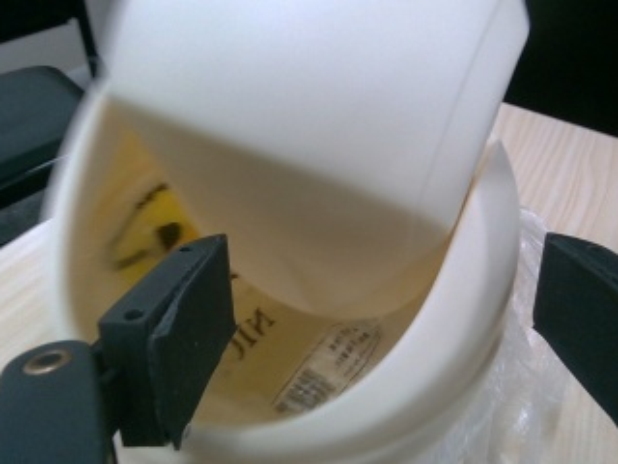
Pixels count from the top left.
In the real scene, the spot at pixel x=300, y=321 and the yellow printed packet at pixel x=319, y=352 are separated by 23 millimetres, point to point.
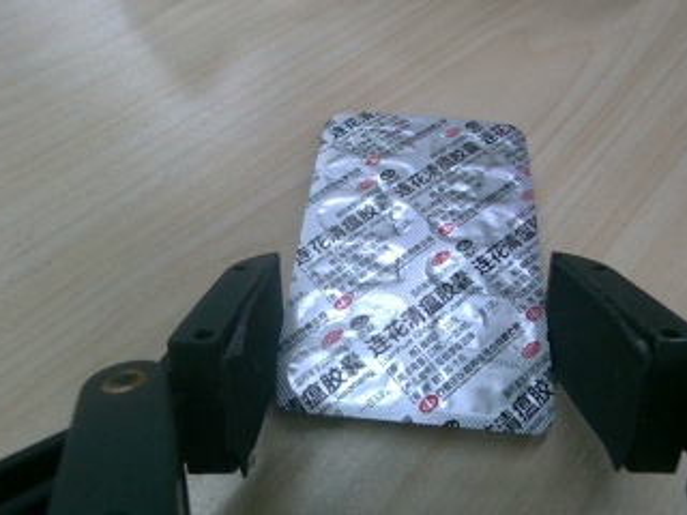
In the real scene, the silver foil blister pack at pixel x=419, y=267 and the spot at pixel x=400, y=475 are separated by 43 millimetres, point to point.
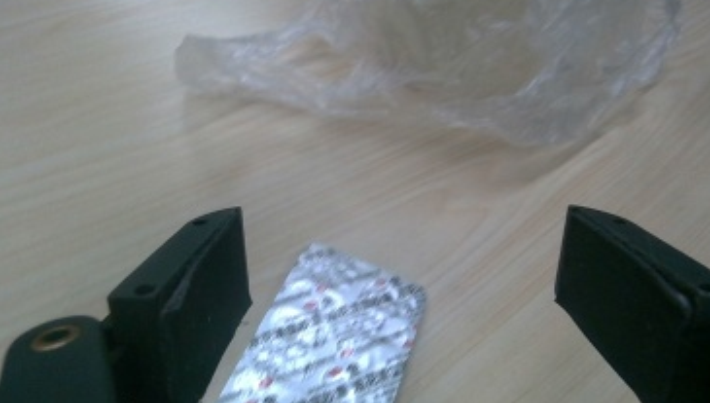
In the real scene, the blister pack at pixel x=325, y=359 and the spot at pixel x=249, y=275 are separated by 52 millimetres, point to point.
